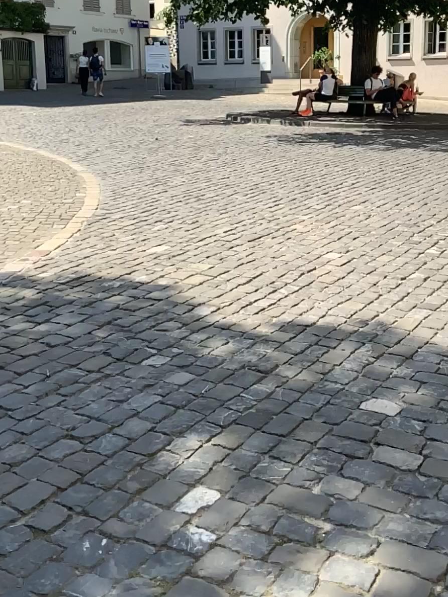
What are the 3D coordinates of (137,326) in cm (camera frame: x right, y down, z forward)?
(-48, 15, 458)

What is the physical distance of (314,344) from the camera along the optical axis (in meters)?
4.21

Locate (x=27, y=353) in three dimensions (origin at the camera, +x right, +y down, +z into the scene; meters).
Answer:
(-1.00, 0.27, 4.23)

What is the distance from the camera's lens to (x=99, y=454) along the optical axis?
318 centimetres

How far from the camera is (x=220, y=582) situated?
241 cm

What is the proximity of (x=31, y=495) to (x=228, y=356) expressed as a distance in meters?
1.42

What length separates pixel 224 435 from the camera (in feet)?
10.8

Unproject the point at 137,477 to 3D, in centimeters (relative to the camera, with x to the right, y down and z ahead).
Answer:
(-31, 64, 301)

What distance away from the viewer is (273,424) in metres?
3.37

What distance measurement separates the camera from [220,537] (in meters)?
2.63

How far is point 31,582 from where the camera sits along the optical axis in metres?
2.46

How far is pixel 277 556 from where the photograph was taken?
252 centimetres

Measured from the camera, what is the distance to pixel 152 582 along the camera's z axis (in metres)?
2.44
